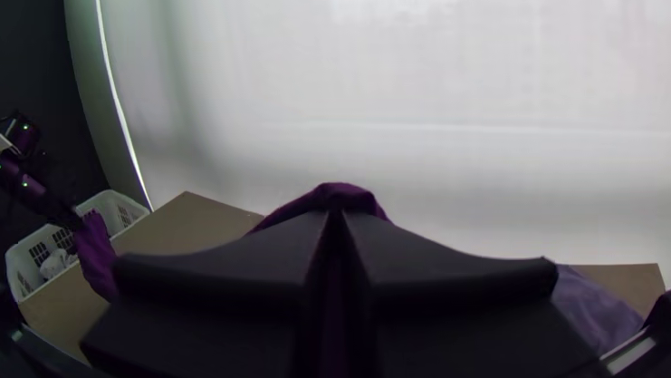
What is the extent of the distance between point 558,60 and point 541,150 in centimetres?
14.6

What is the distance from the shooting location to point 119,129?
1039mm

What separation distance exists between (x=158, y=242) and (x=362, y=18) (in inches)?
26.68

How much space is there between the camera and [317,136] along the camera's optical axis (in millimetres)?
602

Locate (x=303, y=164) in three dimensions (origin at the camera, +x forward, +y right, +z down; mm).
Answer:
(652, -67, -51)

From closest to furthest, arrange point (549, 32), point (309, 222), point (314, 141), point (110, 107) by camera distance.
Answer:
point (309, 222) < point (549, 32) < point (314, 141) < point (110, 107)

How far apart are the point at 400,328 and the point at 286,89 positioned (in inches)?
23.26

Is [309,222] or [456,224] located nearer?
[309,222]

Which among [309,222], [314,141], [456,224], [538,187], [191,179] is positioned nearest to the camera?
[309,222]

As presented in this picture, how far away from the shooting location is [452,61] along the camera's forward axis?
0.419 meters

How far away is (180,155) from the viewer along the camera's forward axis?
0.876 metres

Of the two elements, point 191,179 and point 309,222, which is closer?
point 309,222

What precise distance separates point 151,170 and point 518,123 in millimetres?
1156

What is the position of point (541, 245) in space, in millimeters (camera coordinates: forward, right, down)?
(486, 382, 123)

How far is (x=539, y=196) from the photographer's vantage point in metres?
0.453

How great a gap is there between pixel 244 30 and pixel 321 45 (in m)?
0.186

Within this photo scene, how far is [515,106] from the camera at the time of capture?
40.6 cm

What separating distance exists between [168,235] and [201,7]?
0.557 m

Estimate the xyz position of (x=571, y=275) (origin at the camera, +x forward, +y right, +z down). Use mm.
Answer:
(354, 347, 148)

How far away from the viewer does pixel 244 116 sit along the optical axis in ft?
2.190

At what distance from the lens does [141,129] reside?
0.940 m

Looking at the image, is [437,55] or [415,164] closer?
[437,55]

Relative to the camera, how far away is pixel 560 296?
1.094 ft
